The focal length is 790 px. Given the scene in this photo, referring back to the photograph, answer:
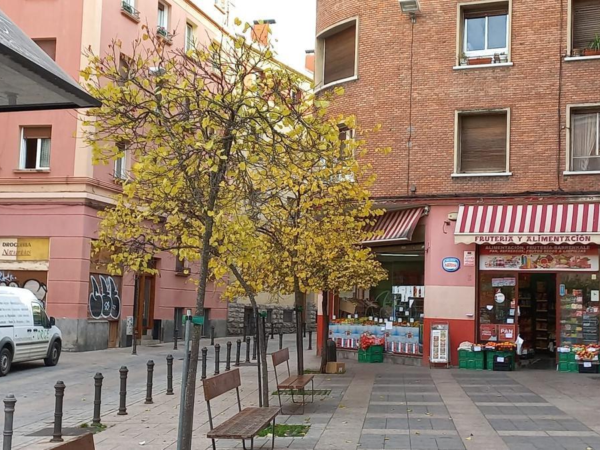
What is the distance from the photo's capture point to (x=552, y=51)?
823 inches

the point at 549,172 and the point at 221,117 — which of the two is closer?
the point at 221,117

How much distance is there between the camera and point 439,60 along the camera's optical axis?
2195cm

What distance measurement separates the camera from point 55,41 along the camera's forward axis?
86.1ft

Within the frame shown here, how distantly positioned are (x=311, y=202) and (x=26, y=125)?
1458 cm

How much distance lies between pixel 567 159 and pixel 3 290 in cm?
1431

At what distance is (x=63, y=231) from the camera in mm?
25459

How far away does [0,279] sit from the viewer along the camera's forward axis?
1018 inches

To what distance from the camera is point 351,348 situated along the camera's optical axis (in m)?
23.7

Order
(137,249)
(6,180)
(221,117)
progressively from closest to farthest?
(221,117) → (137,249) → (6,180)

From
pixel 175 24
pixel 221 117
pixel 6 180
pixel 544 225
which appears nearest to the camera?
pixel 221 117

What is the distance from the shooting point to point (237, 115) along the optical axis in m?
8.40

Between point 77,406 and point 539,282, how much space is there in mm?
12453

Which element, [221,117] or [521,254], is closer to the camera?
[221,117]

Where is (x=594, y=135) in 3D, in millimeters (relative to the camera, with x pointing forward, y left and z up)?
(20762, -7671, 2328)

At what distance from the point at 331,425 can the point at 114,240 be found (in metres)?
4.04

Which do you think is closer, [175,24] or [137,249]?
[137,249]

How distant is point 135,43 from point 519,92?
13.7m

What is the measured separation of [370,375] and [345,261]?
3.38m

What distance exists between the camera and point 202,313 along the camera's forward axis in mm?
8430

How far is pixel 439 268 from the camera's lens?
69.6ft

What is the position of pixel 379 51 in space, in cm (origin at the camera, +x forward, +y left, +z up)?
(2272, -228, 497)

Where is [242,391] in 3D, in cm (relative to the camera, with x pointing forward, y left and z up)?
(1577, 115, -331)
